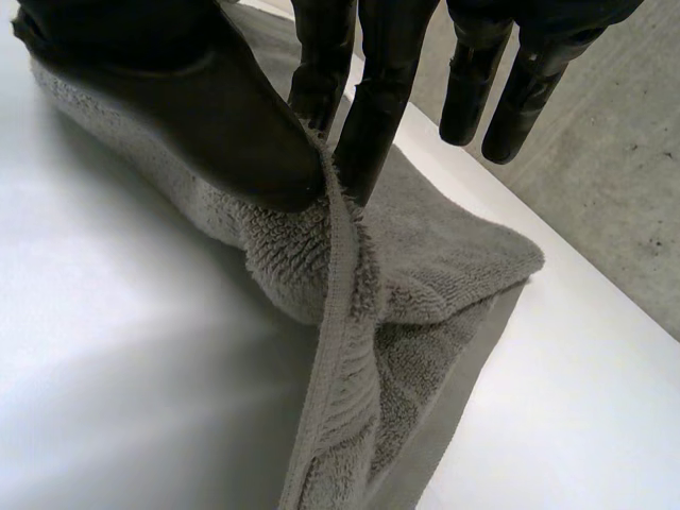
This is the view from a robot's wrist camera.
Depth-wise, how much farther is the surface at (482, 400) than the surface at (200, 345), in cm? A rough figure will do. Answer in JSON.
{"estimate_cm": 7}

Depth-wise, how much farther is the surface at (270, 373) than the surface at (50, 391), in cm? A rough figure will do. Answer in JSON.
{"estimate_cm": 5}

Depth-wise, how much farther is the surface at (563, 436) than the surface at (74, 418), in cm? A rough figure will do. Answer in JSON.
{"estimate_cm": 13}

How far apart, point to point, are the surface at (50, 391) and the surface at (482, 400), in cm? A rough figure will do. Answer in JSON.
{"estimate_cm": 22}

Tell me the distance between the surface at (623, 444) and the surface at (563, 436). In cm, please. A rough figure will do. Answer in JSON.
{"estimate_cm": 7}

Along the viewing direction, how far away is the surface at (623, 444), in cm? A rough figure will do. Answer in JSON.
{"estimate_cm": 29}

